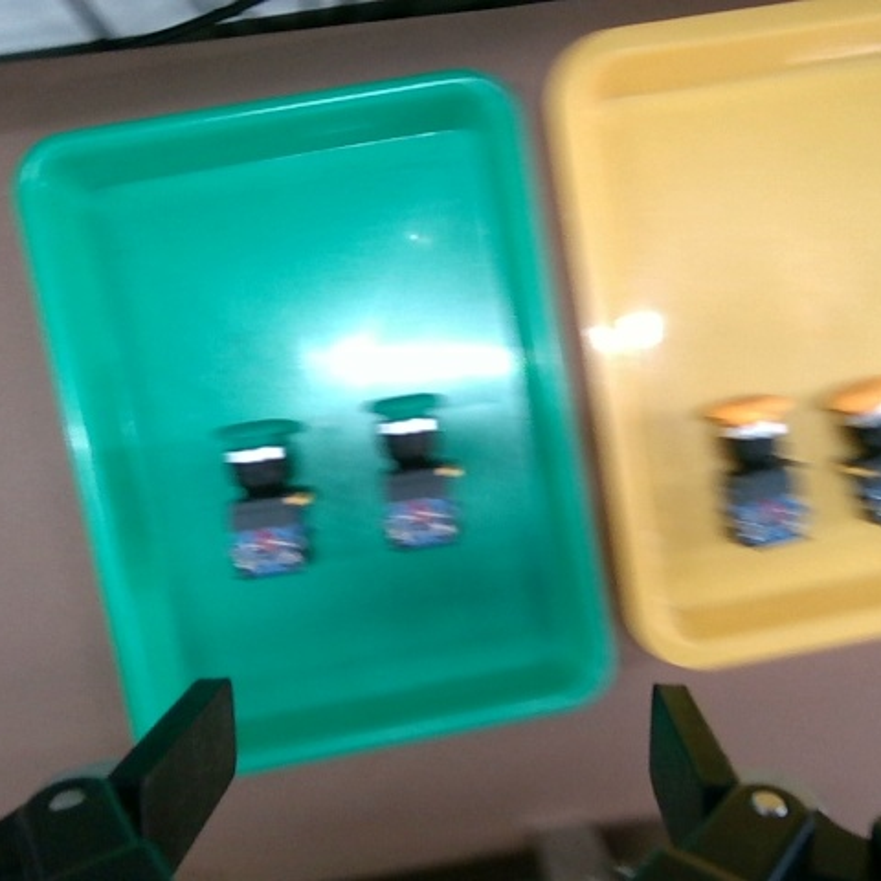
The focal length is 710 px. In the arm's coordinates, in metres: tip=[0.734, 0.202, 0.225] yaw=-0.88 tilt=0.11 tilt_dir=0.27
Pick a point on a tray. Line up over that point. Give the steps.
Tray: pixel (301, 257)
Spot straight below the gripper: (455, 545)
Offset right in the picture: about -0.079 m
Offset up in the picture: about 0.156 m
Picture right, in the arm's axes = (cos(yaw), sin(yaw)) = (cos(-0.88), sin(-0.88)) = (0.637, -0.771)
Picture up, in the arm's axes = (-sin(yaw), cos(yaw)) = (0.771, 0.637)
Move = offset right * picture right + offset up * picture up = -0.079 * (0.637, -0.771) + 0.156 * (0.771, 0.637) = (0.070, 0.160) m
Goal = tip + move = (0.734, 0.202) + (0.070, 0.160) = (0.804, 0.362) m
Distance to move = sqrt(0.070^2 + 0.160^2) = 0.175 m
Lined up before moving (within 0.02 m)? 0.175 >= 0.02, so no
